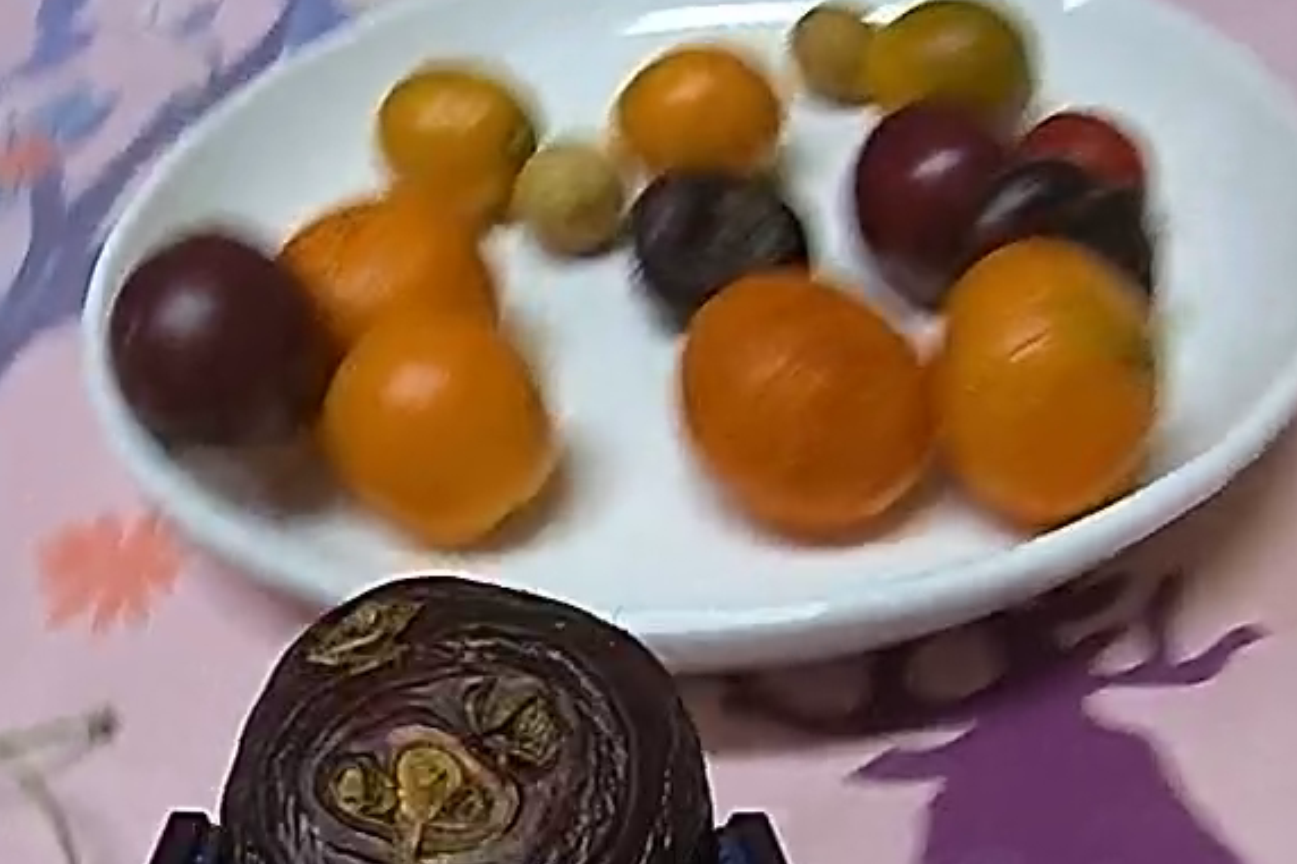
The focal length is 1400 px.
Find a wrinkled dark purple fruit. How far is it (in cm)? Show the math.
Pixel: (468, 817)
Endpoints: (227, 823), (715, 823)
Size in pixels = 715 - 227 = 488 px
Actual size: about 4.2 cm
Distance from the camera = focal length * actual size / size in pixels = 1400 * 4.2 / 488 = 12.0 cm
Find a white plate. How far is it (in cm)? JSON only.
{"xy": [1261, 363], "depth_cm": 20.1}
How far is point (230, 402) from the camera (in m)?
0.223
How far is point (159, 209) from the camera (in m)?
0.303
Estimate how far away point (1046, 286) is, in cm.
19.6
